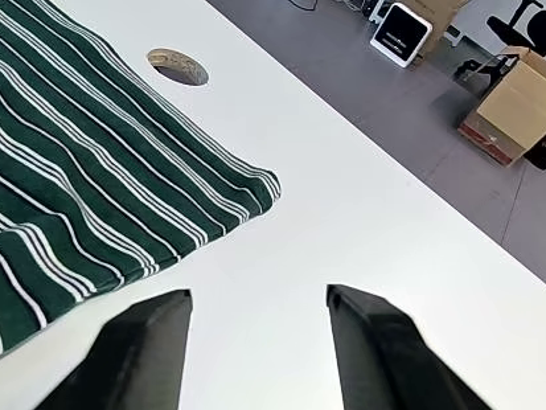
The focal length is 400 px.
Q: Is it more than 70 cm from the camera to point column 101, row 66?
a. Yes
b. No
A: b
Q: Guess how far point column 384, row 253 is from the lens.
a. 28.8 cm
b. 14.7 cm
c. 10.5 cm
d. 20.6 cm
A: a
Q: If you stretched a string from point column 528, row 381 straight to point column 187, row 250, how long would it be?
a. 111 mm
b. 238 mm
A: b
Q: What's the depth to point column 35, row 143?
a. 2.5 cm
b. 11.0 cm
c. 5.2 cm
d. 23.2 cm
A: d
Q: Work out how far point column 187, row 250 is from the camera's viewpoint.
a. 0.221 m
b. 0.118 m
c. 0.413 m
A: a
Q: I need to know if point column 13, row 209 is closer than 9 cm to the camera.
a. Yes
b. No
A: b
